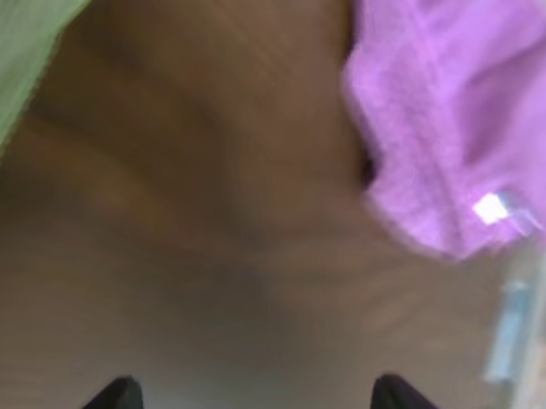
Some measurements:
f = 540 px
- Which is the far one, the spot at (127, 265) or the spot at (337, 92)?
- The spot at (337, 92) is farther.
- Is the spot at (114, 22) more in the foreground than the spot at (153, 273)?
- yes
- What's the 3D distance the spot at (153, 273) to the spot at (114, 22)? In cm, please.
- Looks like 8 centimeters.
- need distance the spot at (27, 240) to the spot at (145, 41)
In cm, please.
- ~7 centimeters
